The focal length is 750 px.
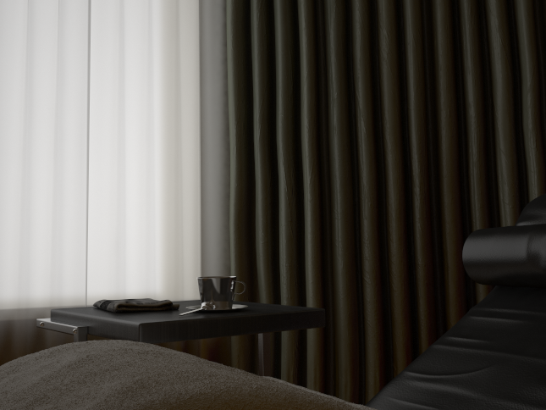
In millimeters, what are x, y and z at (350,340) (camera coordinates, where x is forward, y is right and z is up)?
(2592, 261, -456)

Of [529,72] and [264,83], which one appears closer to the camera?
[529,72]

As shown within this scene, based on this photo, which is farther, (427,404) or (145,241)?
(145,241)

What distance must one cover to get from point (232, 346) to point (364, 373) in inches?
19.2

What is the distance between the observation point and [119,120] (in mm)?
2669

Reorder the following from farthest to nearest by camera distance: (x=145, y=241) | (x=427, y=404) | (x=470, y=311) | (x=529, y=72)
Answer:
(x=145, y=241), (x=529, y=72), (x=470, y=311), (x=427, y=404)

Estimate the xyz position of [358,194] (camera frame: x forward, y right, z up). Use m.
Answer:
(2.70, 0.31, 0.04)

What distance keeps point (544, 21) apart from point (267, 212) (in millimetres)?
1171

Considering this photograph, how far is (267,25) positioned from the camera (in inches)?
109

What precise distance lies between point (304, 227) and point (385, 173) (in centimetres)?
36

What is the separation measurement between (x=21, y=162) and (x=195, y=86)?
72 centimetres

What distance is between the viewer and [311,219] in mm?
2644

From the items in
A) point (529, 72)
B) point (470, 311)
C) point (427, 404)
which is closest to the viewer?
point (427, 404)

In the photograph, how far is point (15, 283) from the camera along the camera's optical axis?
250cm

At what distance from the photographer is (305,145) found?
8.79ft

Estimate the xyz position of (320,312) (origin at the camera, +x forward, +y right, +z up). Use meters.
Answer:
(1.83, 0.11, -0.26)

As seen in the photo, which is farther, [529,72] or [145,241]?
[145,241]

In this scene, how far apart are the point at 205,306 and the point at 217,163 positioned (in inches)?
46.4

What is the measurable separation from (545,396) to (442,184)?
4.45 ft

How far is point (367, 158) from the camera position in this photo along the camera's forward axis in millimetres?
2622

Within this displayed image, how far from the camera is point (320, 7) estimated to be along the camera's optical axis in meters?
2.78

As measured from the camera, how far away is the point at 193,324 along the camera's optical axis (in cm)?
162

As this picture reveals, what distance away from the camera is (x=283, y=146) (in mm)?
2706
